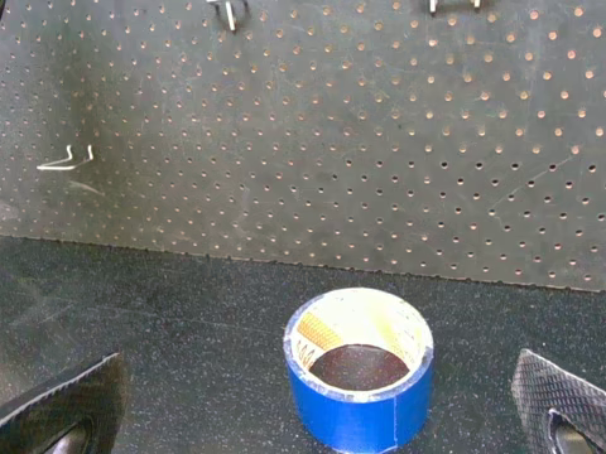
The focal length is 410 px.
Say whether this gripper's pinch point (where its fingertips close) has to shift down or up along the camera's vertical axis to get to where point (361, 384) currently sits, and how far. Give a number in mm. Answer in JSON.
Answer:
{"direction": "down", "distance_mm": 75}

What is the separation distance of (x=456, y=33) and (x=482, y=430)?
0.265m

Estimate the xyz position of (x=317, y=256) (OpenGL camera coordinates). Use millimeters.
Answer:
(15, -29, -400)

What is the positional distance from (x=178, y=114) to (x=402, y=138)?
20.4cm

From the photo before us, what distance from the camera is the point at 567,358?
0.901 ft

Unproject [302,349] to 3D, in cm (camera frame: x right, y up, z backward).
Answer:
(0.0, -8.2, -27.5)

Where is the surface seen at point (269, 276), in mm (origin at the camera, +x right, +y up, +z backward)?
(-31, -48, -398)

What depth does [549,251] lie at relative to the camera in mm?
328

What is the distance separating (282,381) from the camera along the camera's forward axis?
0.949ft

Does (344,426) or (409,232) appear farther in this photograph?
(409,232)

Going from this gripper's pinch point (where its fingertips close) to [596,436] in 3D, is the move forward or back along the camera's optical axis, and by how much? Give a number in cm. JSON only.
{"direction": "back", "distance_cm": 3.0}

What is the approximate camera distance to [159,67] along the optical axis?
373 millimetres

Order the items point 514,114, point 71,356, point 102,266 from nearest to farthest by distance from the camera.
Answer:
point 514,114 → point 71,356 → point 102,266

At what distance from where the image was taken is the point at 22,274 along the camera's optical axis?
454mm

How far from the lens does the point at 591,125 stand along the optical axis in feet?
0.938

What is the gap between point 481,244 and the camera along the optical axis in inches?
13.53

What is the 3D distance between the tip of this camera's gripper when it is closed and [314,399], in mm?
146

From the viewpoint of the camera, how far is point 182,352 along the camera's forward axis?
0.325 metres

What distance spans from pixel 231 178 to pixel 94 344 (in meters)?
0.184

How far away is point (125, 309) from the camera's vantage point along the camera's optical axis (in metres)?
0.379

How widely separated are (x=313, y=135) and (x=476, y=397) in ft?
0.769

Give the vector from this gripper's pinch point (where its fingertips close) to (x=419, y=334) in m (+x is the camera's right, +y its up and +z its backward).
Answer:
(0.068, -0.036, -0.155)

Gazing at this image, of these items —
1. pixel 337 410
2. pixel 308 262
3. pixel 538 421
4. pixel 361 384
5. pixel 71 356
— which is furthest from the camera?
pixel 308 262

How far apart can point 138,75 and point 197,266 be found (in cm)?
18.9

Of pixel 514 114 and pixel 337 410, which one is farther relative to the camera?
pixel 514 114

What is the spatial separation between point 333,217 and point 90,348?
0.758ft

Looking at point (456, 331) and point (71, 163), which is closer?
point (456, 331)
